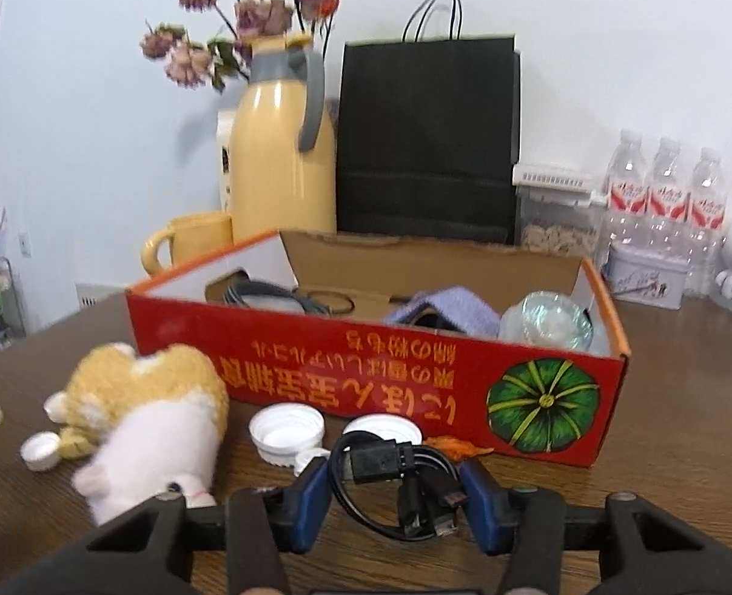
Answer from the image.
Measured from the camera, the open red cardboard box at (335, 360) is 249 mm away.
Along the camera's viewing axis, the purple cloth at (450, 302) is 313 mm out.
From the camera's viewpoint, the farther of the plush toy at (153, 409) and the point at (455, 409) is the point at (455, 409).
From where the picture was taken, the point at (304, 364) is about 258 mm away.
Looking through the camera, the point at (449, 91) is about 554 mm away.
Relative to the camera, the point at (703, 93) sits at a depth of 484 mm.
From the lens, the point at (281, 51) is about 499 mm away.
